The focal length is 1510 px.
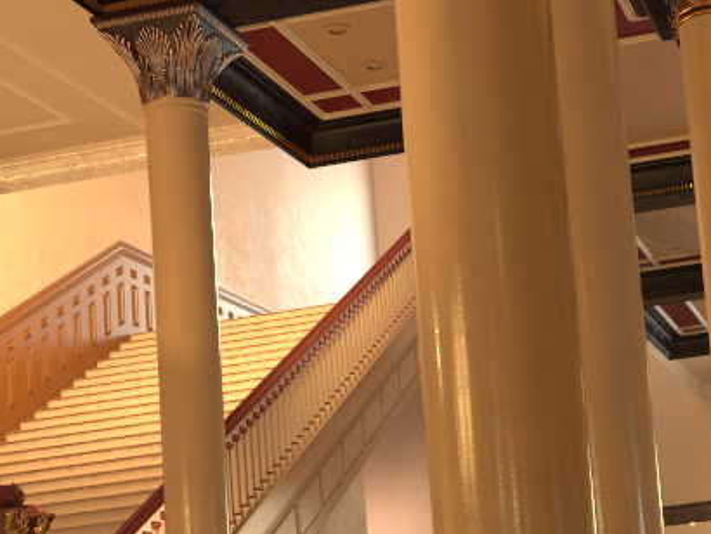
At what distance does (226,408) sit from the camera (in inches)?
605

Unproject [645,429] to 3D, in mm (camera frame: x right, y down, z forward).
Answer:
(766, 424, 3931)

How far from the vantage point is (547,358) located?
3.16 m

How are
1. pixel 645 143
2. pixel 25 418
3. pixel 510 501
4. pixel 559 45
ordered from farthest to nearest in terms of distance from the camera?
pixel 25 418 > pixel 645 143 > pixel 559 45 > pixel 510 501

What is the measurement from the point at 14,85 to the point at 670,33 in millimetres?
4621

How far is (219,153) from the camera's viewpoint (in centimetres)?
1243

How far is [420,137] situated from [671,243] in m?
12.9

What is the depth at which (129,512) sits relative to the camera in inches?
520

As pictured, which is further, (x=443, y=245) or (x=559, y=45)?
(x=559, y=45)

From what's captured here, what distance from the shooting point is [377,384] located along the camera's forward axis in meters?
15.2

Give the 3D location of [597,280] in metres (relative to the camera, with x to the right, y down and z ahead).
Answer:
(0.63, 0.03, 3.98)

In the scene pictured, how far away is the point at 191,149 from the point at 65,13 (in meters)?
1.69

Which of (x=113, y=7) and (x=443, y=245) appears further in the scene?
(x=113, y=7)

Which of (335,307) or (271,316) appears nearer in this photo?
(335,307)

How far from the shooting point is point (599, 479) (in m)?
3.84

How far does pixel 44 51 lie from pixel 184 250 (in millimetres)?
2516

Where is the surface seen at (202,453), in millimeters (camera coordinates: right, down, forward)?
(-826, 1055, 8750)

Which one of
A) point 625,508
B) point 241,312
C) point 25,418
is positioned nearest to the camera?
point 625,508

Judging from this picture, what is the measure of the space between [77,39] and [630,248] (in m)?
7.27

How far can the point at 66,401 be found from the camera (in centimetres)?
1693

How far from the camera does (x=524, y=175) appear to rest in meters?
3.26

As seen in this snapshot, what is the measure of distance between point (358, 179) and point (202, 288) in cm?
1825

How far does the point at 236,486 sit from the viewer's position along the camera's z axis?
12050 mm
